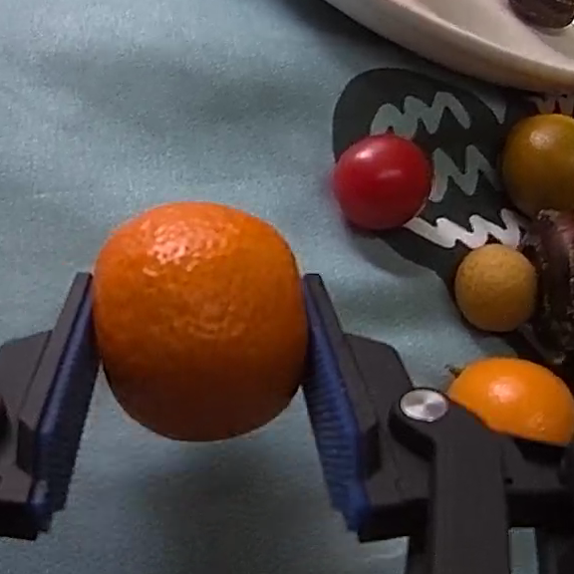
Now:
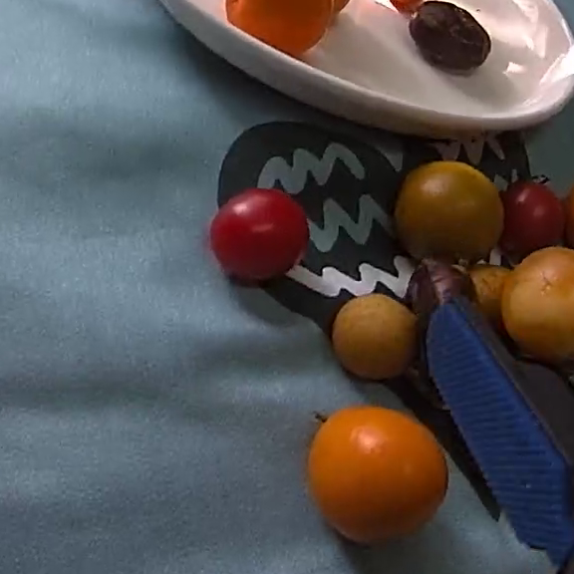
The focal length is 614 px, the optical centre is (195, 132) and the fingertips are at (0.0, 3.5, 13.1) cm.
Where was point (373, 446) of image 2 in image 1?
[510, 398]
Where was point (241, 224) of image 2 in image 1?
[367, 170]
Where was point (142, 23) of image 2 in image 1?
out of view
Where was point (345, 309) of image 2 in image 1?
[469, 259]
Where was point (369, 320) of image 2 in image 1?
[497, 269]
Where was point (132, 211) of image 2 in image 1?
[246, 156]
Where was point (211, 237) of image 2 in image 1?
[333, 184]
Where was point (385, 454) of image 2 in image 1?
[527, 405]
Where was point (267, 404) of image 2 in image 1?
[397, 356]
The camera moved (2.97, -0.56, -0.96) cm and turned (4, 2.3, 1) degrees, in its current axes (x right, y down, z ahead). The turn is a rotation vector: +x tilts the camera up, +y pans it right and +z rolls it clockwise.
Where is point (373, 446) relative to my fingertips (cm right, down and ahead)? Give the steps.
Same point in image 1: (510, 398)
Lens distortion: too large to triangulate
Depth by eye ≈ 12.9 cm
Right of the camera ≈ 4.3 cm
Down from the camera ≈ 7.5 cm
Offset = (right, down, depth) − fingertips = (4.3, 7.5, 12.9) − (0.0, 3.5, 13.1) = (4.3, 4.0, -0.2) cm
Between the fingers? no
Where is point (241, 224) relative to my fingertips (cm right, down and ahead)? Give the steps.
Same point in image 1: (367, 170)
Lens distortion: small
Corrected for the turn = (367, 170) rotated by (-4, -2.3, -1) degrees = (343, 210)
Disparity in x = 343 − 241 = 102 px
Pixels from centre = 343 − 195 = 148 px
Depth = (focal length × move right − pixels from centre × move ahead) / disparity = (614 × 2.97 − 148 × (-0.96)) / 102 = (1823.58 − (-142.08)) / 102 = 1965.66 / 102 = 19.3 cm
Right of the camera = (x − centre x) × depth / focal length = (241 − 195) × 19.3 / 614 = 1.4 cm
Down from the camera = (y − centre y) × depth / focal length = (224 − 132) × 19.3 / 614 = 2.9 cm
Offset = (right, down, depth) − fingertips = (1.4, 2.9, 19.3) − (0.0, 3.5, 13.1) = (1.4, -0.6, 6.2) cm
Between the fingers? no
